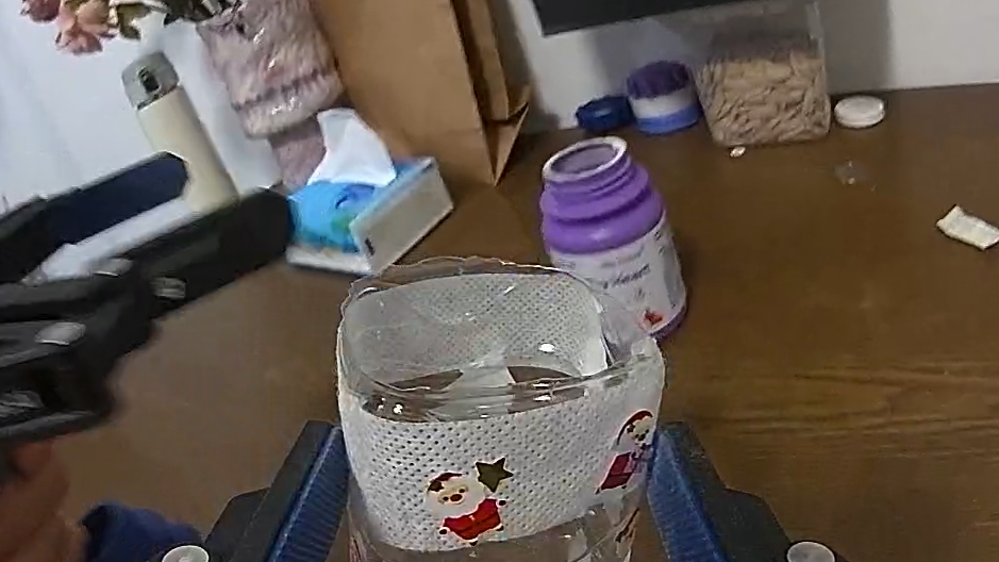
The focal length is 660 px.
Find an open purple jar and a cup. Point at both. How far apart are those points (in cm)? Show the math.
Open purple jar: pixel (614, 251), depth ~ 30.5 cm
Cup: pixel (496, 476), depth ~ 10.4 cm
Difference in the image plane ~ 6.8 cm
Depth difference = 30.5 - 10.4 = 20.1 cm
Straight-line distance = sqrt(difference in the image plane**2 + depth difference**2) = sqrt(6.8**2 + 20.1**2) = 21.2 cm
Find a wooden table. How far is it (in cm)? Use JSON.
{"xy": [985, 496], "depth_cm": 18.6}
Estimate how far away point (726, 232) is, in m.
0.40
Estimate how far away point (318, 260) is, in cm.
54.3
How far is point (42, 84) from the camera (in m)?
1.06
